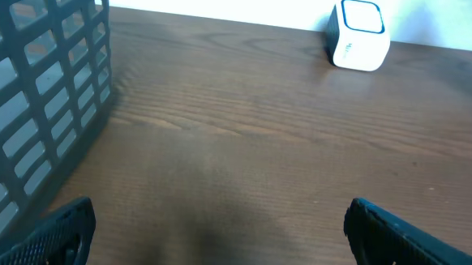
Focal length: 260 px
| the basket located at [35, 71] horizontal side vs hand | Left. |
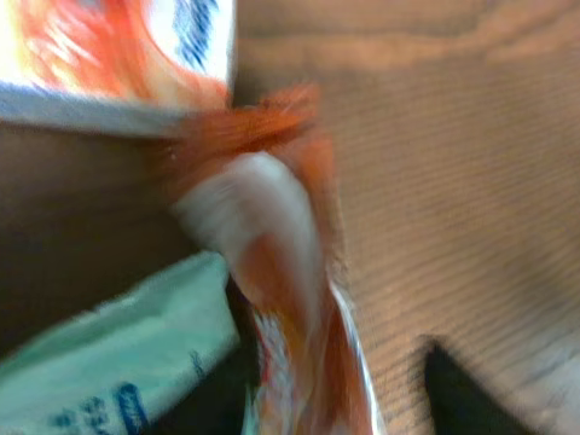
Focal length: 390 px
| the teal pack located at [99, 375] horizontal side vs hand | Left. |
